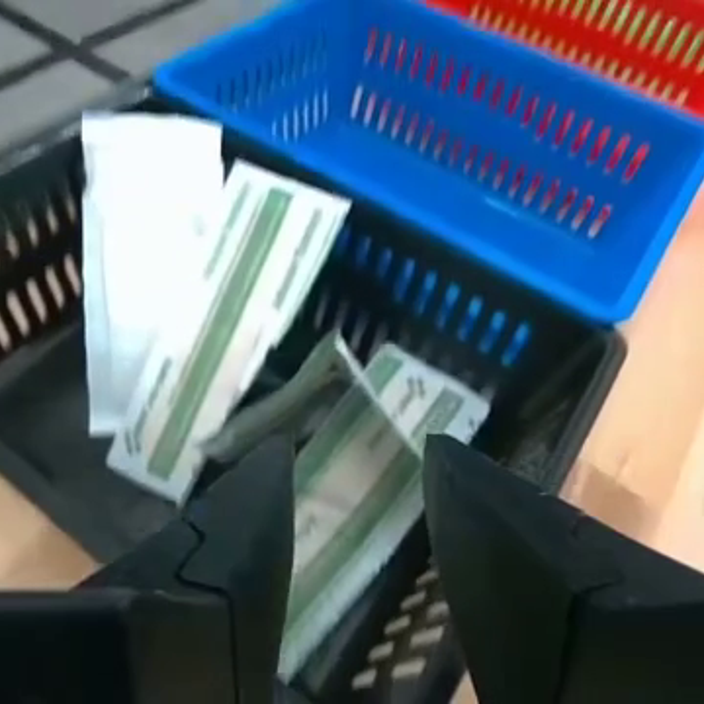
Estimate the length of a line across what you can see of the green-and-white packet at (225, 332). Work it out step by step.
True size ≈ 9.1 cm
Opposite edges: (155, 492), (293, 181)
Size in the image = √((293 - 155)² + (492 - 181)²) = 340 px
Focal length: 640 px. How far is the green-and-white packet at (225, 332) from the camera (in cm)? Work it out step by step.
Distance = focal length · true size / size in the image = 640 · 9.1 / 340 = 17.1 cm
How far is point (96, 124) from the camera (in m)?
0.174
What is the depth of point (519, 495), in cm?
8.1
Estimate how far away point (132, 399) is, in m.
0.171
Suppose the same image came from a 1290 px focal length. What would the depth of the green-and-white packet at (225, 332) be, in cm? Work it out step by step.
Distance = focal length · true size / size in the image = 1290 · 9.1 / 340 = 34.5 cm
